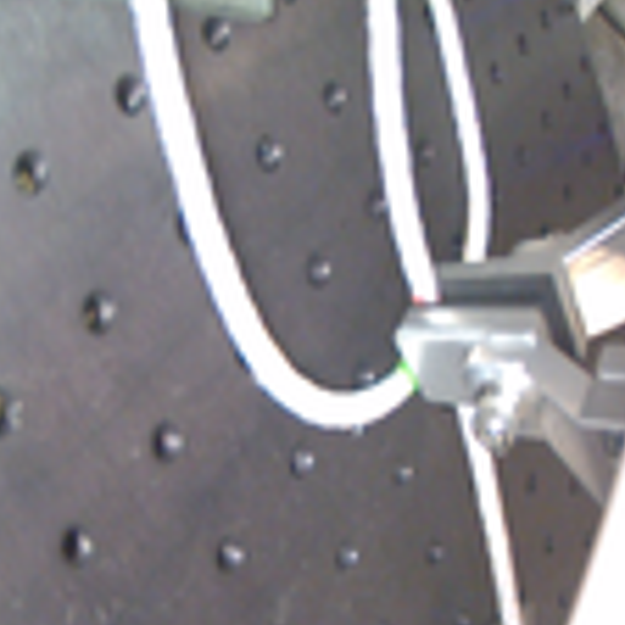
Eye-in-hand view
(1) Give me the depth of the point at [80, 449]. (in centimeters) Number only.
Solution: 10.8
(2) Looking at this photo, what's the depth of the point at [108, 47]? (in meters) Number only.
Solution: 0.114
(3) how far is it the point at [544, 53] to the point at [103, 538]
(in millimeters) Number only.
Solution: 204
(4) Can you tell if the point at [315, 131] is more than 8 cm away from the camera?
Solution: yes
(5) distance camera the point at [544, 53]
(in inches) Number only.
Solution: 8.5
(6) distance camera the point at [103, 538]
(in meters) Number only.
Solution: 0.110
